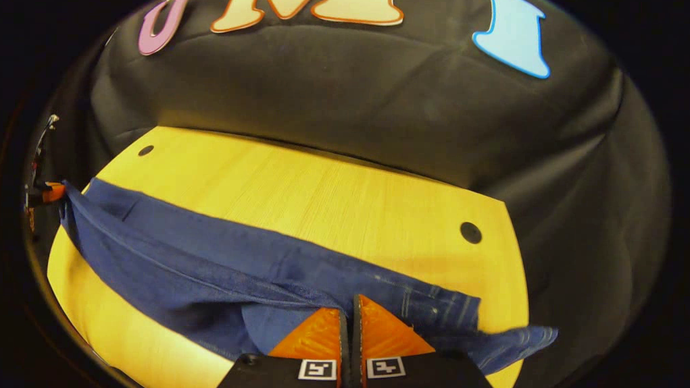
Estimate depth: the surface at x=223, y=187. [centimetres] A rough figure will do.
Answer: About 31 centimetres
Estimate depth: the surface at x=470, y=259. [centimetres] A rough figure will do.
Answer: About 28 centimetres
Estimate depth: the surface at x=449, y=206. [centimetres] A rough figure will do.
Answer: About 36 centimetres
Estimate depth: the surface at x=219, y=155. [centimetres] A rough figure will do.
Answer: About 37 centimetres
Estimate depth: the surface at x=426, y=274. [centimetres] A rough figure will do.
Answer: About 25 centimetres
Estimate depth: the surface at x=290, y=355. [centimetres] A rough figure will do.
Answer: About 7 centimetres
